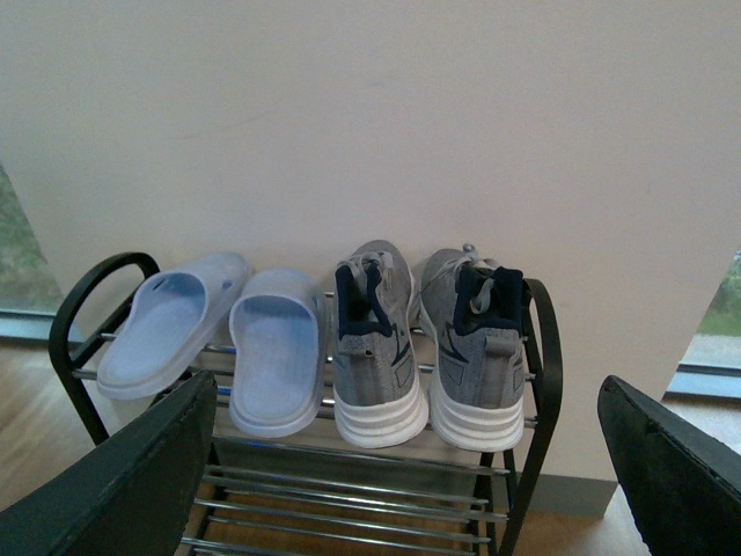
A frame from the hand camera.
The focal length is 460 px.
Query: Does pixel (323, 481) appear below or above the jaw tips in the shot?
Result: Below.
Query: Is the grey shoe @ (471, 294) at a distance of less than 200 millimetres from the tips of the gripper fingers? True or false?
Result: False.
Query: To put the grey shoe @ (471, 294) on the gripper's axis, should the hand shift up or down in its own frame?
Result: Down.
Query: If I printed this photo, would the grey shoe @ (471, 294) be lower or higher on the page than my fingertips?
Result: Higher.
